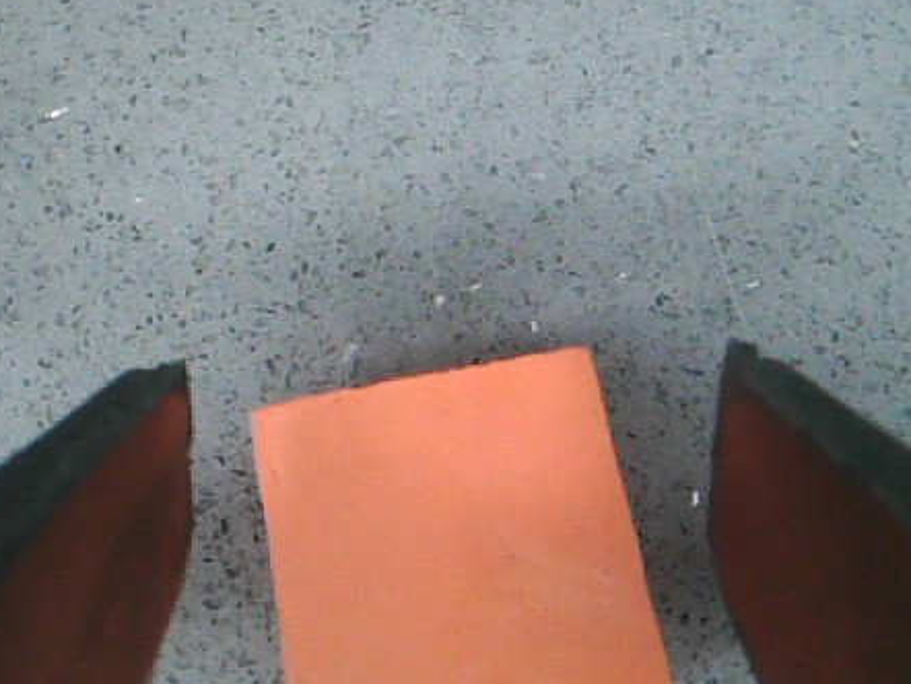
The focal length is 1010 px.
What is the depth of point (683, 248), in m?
0.251
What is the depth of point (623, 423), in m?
0.232
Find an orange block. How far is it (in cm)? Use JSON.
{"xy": [456, 559], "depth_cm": 15.9}
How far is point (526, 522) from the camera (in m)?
0.162
